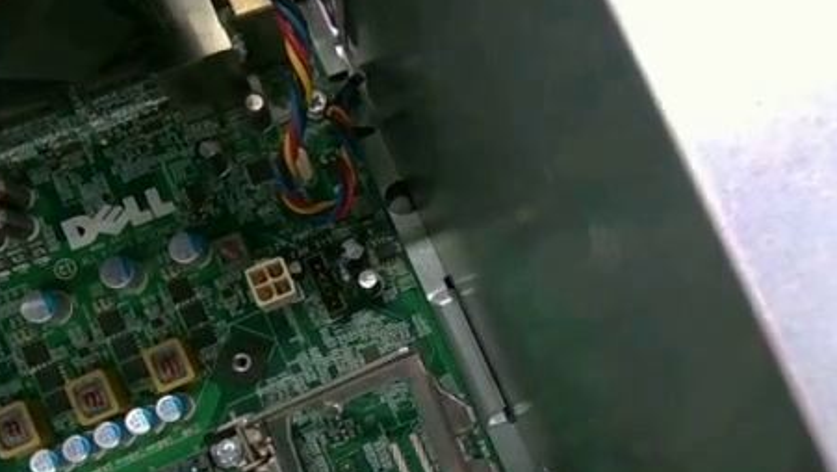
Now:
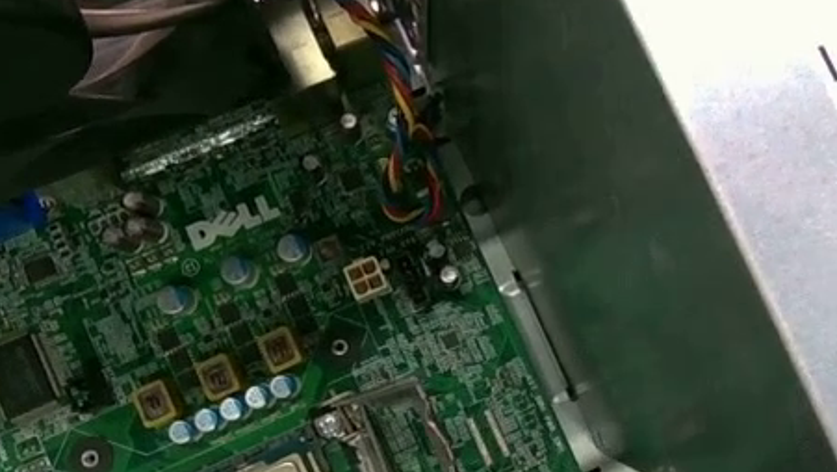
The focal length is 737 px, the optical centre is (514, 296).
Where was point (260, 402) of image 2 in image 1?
[144, 426]
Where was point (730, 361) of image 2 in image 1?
[692, 370]
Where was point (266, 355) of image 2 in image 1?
[153, 372]
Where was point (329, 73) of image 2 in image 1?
[227, 43]
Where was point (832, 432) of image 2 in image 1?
[836, 465]
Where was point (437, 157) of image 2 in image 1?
[356, 146]
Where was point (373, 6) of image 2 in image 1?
out of view
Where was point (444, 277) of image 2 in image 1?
[363, 282]
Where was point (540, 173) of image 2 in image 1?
[465, 152]
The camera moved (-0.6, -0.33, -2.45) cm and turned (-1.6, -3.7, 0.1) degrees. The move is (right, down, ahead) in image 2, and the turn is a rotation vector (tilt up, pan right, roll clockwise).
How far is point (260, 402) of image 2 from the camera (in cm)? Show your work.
Same point in image 1: (144, 426)
Lens distortion: small
With the camera's turn undone = (144, 426) rotated by (1.6, 3.7, -0.1) degrees = (203, 402)
Disparity in x = 203 - 260 = -57 px
Pixels from centre = 203 - 514 = -311 px
Depth = (focal length * move right - pixels from centre * move ahead) / disparity = (737 * (-0.6) - (-311) * (-2.45)) / (-57) = (-442.2 - 761.95) / (-57) = -1204.15 / (-57) = 21.1 cm
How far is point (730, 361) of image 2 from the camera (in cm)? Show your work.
Same point in image 1: (692, 370)
Lens distortion: small
With the camera's turn undone = (692, 370) rotated by (1.6, 3.7, -0.1) degrees = (743, 350)
Disparity in x = 743 - 730 = 13 px
Pixels from centre = 743 - 514 = 229 px
Depth = (focal length * move right - pixels from centre * move ahead) / disparity = (737 * (-0.6) - 229 * (-2.45)) / 13 = (-442.2 - (-561.05)) / 13 = 118.85 / 13 = 9.1 cm
